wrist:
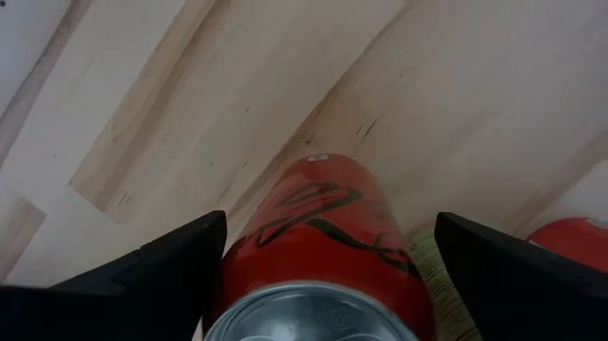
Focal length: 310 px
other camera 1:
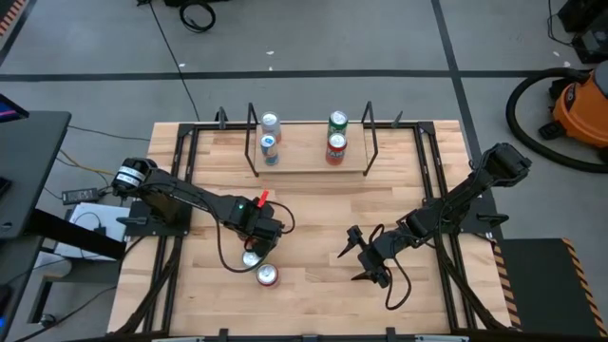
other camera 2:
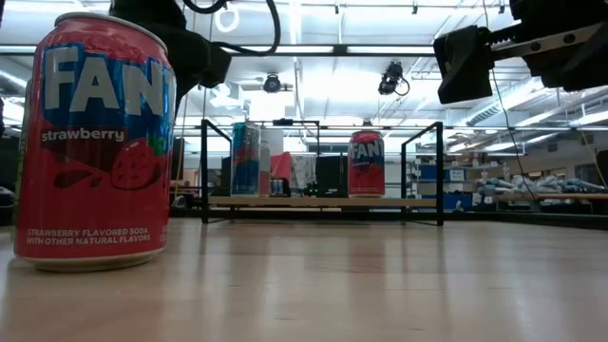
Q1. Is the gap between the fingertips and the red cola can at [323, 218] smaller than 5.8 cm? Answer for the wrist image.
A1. yep

